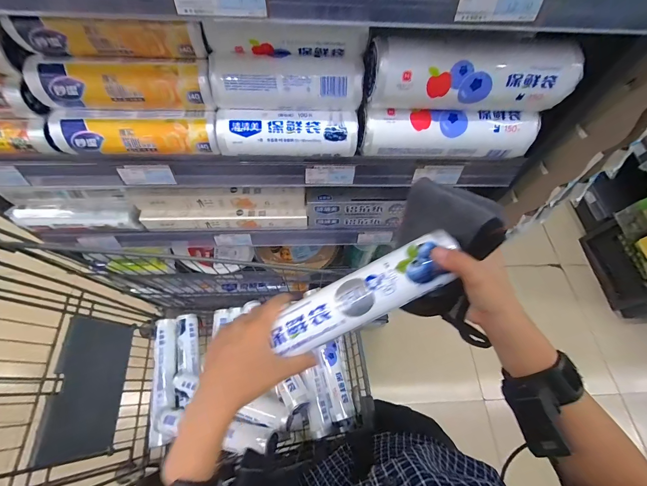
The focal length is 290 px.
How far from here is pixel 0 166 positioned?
400 millimetres

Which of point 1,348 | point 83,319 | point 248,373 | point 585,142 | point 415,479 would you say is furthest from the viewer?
point 83,319

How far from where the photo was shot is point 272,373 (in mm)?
295

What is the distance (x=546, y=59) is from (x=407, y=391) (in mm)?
1621

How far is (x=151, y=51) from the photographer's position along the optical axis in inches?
12.93

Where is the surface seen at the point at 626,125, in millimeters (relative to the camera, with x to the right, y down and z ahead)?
(365, -142, 350)

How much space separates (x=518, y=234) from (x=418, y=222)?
0.389 meters

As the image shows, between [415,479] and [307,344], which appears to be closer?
[415,479]

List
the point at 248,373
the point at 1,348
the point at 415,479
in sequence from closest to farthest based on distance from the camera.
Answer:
1. the point at 415,479
2. the point at 248,373
3. the point at 1,348

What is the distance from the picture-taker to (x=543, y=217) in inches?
21.23

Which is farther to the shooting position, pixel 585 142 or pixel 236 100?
pixel 585 142

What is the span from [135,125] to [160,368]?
2.169ft

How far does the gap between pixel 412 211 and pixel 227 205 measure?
35.7cm

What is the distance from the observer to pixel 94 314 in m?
0.667

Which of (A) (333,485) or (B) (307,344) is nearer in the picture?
(B) (307,344)

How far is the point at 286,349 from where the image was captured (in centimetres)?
30.9

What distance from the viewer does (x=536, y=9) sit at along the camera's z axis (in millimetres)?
253

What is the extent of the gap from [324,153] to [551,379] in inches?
13.83

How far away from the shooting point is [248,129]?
363 mm

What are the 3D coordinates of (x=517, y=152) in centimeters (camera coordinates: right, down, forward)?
(27.3, -12.7, 40.8)

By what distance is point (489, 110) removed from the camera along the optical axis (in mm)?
379

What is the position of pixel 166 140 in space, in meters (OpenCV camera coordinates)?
(-0.201, -0.131, 0.371)

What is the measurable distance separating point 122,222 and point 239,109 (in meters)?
0.345
